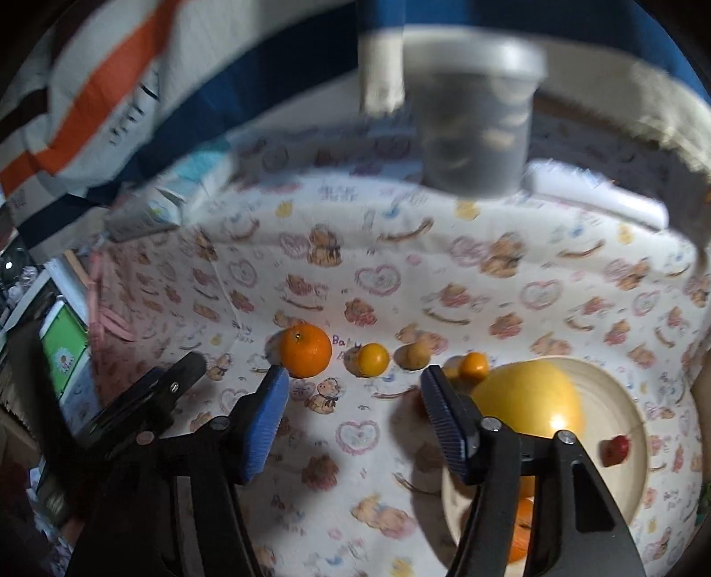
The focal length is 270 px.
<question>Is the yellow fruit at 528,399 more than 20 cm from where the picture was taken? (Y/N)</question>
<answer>N</answer>
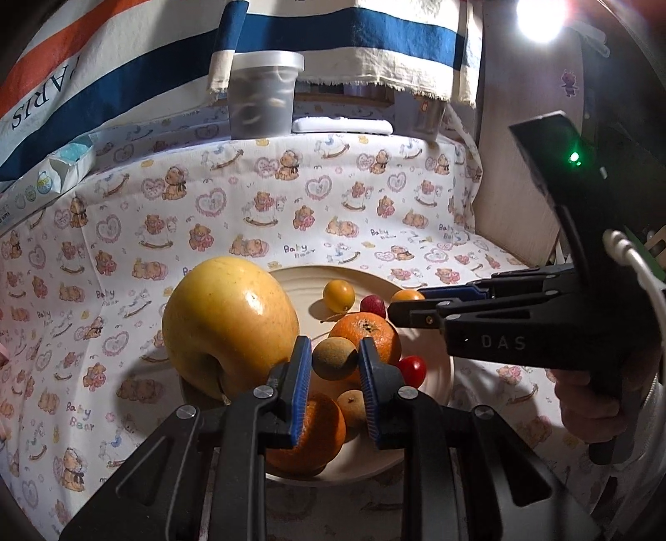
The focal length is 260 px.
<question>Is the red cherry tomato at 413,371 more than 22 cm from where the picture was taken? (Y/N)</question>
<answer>N</answer>
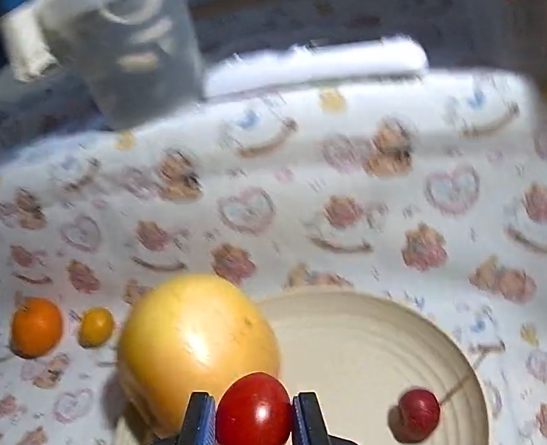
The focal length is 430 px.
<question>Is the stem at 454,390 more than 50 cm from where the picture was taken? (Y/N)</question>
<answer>N</answer>
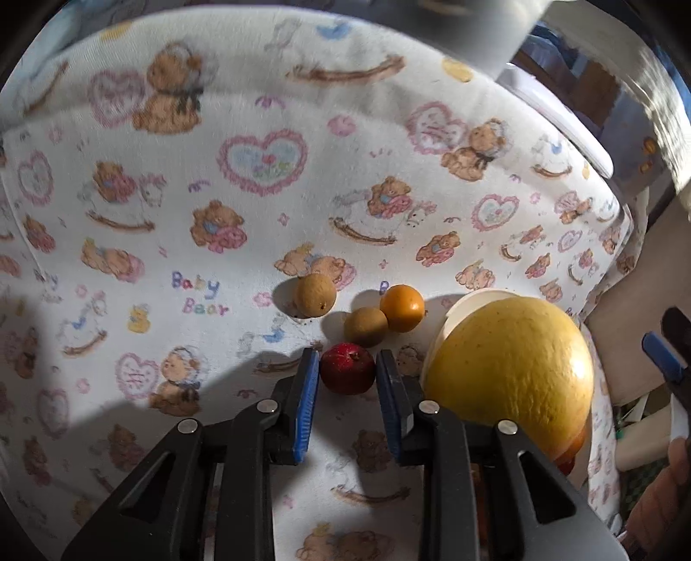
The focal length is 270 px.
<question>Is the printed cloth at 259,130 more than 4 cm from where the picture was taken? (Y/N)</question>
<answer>Y</answer>
